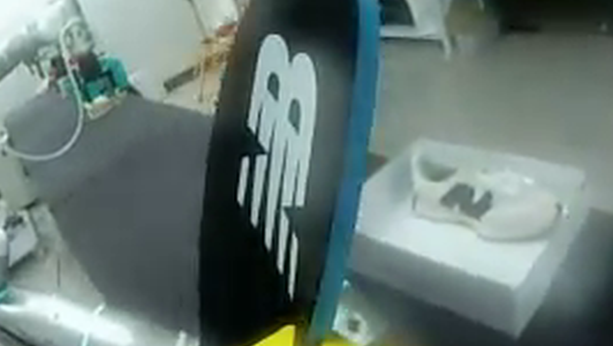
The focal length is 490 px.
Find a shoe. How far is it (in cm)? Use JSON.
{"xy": [501, 204], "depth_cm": 78.1}
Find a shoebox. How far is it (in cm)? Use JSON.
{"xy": [445, 266], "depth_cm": 65.2}
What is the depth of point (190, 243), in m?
1.092
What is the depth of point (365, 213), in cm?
88.7
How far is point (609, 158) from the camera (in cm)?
201.7
